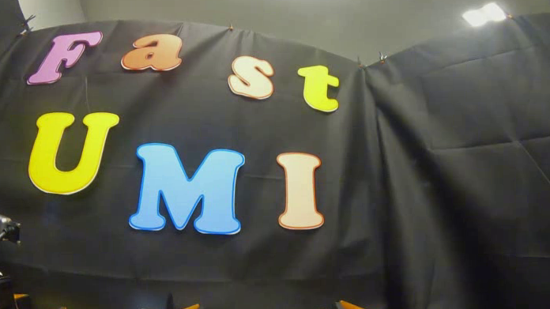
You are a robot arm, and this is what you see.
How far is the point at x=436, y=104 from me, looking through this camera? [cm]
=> 90.5 centimetres
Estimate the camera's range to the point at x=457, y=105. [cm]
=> 81.7 centimetres
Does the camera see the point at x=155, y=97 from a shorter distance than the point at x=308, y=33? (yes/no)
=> Yes
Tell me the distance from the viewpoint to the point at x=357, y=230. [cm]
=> 87.1 centimetres
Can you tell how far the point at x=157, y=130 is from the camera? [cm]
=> 77.9 centimetres
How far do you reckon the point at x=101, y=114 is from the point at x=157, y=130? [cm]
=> 22.9 centimetres
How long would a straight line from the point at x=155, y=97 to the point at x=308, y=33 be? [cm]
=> 101.9 centimetres
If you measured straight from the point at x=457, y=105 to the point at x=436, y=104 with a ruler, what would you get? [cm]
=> 10.0 centimetres
